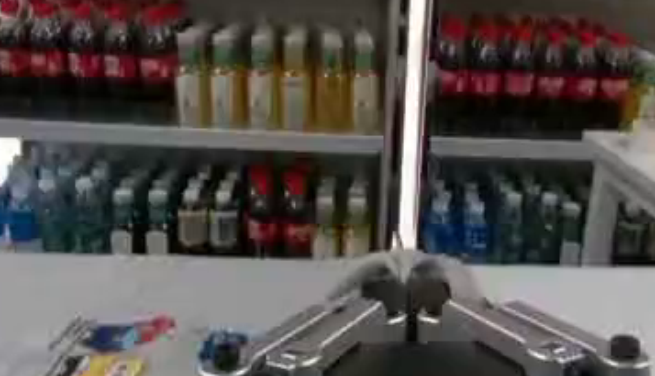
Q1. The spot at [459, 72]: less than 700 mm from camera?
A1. no

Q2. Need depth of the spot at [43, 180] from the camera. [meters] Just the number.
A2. 1.351

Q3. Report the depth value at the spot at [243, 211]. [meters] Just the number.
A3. 1.371

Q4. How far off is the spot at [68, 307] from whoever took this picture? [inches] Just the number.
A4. 18.9

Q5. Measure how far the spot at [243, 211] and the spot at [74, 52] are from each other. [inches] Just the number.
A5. 18.5

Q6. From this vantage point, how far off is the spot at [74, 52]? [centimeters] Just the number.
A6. 126.0

